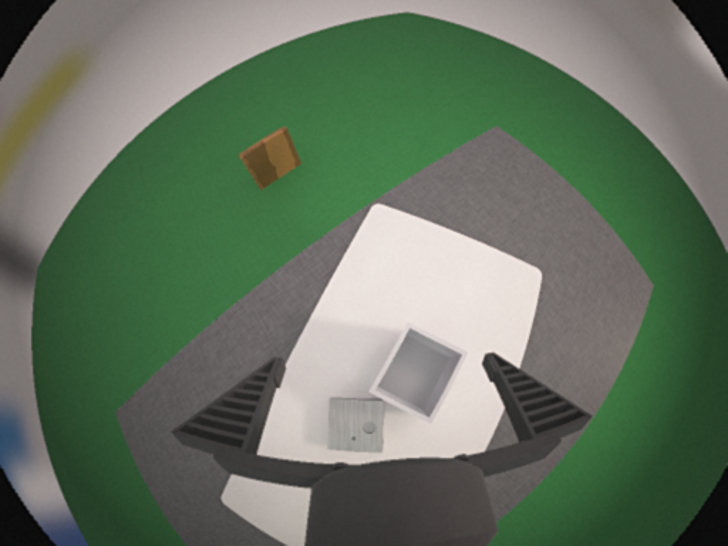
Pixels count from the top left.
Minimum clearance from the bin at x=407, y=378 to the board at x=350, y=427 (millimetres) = 6
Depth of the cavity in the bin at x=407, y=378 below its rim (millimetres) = 64
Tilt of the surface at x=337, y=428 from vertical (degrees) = 90
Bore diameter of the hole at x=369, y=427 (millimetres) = 18
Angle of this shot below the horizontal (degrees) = 68
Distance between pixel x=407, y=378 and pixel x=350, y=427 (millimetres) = 101
